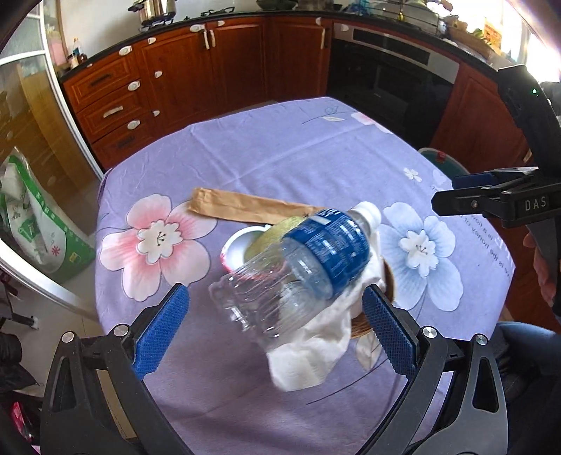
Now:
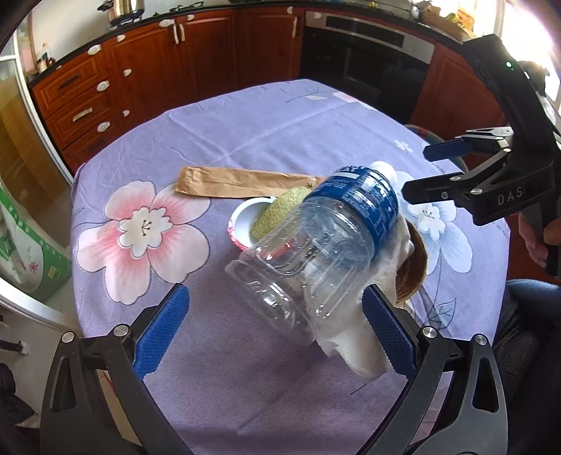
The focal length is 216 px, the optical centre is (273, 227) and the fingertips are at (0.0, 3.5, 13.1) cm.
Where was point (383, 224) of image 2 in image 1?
[344, 268]
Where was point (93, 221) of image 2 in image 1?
[115, 226]
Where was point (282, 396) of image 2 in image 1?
[248, 393]
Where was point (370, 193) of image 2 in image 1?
[335, 240]
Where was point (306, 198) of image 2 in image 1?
[283, 236]
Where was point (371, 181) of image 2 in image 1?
[339, 228]
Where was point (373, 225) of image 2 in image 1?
[330, 269]
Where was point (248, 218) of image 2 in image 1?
[243, 243]
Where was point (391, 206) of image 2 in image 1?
[356, 251]
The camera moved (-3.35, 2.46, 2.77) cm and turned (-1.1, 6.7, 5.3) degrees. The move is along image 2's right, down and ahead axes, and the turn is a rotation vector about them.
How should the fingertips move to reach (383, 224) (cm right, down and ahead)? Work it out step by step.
In image 1: (344, 268)
Lens distortion: too large to triangulate
Depth: about 12.2 cm
Right of the camera: about 6.9 cm
Down from the camera: about -0.2 cm
Offset = (right, down, depth) - fingertips = (6.9, -0.2, 12.2) - (0.0, 3.5, 13.1) = (6.9, -3.7, -0.9) cm
Would closing now pinch that exact spot? no
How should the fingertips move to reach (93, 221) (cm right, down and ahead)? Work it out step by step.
In image 1: (115, 226)
Lens distortion: too large to triangulate
Depth: about 19.7 cm
Right of the camera: about -22.4 cm
Down from the camera: about -0.7 cm
Offset = (right, down, depth) - fingertips = (-22.4, -0.7, 19.7) - (0.0, 3.5, 13.1) = (-22.4, -4.2, 6.6) cm
Would closing now pinch that exact spot? no
